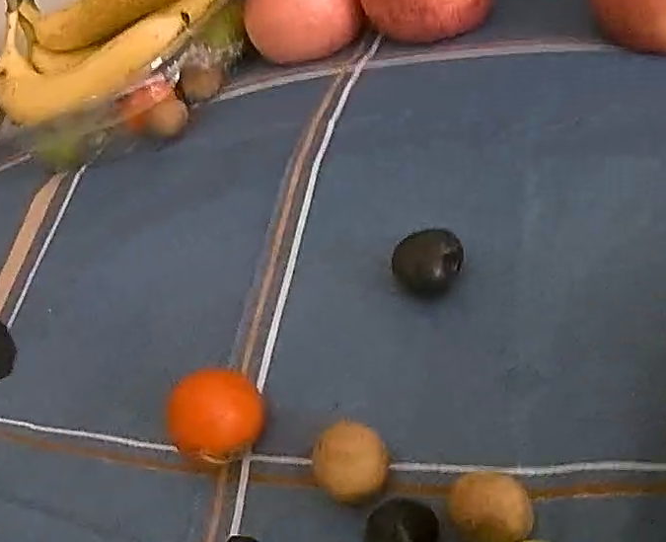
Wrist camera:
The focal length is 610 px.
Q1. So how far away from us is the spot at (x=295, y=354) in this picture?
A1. Approximately 9.2 in.

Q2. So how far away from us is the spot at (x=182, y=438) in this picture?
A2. Approximately 7.9 in.

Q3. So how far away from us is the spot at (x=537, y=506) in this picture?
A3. Approximately 6.4 in.

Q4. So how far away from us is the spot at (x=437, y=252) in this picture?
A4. Approximately 8.5 in.

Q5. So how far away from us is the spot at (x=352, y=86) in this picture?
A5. Approximately 12.6 in.

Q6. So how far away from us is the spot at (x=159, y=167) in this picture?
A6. Approximately 13.8 in.

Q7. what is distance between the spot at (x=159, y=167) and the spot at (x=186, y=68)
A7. Just about 2.3 in.

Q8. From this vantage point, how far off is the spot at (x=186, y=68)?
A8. 13.3 in from the camera.

